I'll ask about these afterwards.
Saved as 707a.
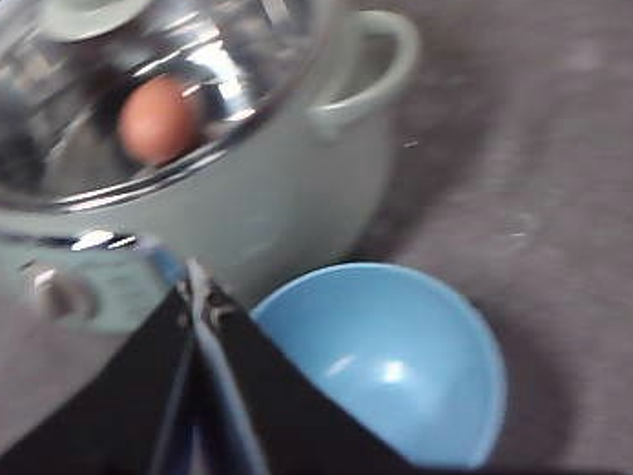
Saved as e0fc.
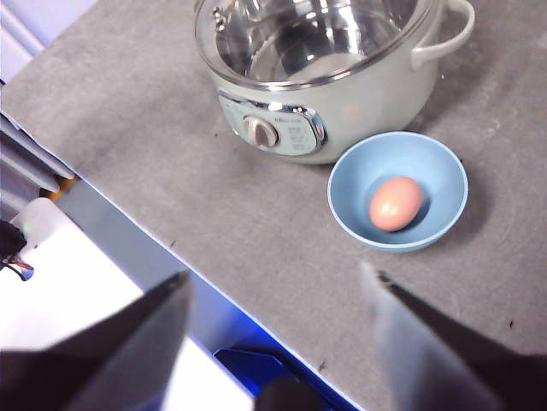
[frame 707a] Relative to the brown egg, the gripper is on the right.
